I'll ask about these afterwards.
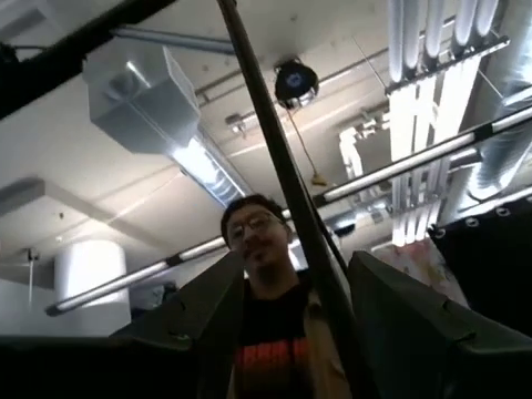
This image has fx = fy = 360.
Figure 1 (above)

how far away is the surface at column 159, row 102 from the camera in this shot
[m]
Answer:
1.74 m
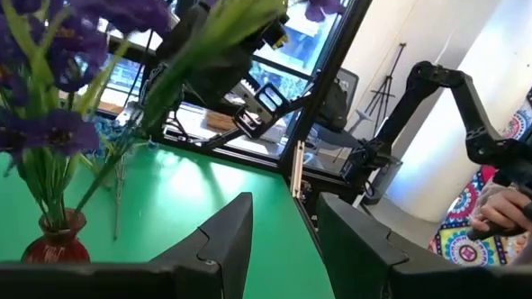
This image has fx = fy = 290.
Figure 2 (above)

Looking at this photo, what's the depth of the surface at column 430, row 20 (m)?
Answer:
3.03 m
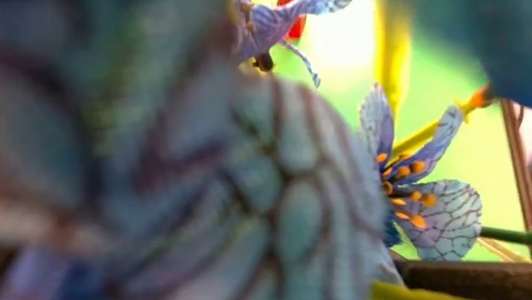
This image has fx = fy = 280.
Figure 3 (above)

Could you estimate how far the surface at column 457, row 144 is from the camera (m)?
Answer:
0.42 m
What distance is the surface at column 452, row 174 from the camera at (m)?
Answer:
0.41 m
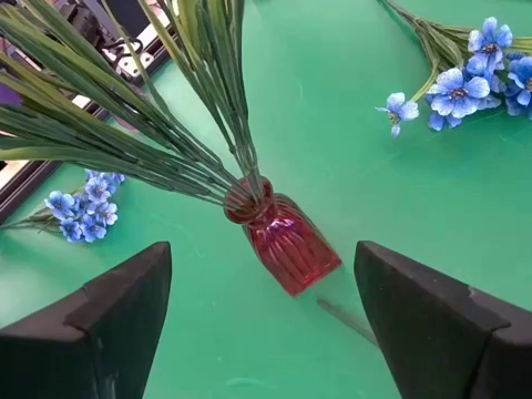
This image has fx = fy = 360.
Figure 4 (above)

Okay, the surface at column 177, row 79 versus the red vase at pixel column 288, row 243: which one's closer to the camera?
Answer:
The red vase at pixel column 288, row 243
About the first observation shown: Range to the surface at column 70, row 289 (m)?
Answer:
3.10 m
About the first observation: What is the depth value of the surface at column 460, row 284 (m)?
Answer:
1.82 m
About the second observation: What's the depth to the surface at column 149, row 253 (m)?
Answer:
0.40 m
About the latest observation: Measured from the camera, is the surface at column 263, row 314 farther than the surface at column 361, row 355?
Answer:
Yes
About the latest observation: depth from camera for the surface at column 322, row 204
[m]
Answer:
0.35 m
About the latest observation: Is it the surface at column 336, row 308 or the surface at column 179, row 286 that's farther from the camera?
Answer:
The surface at column 179, row 286
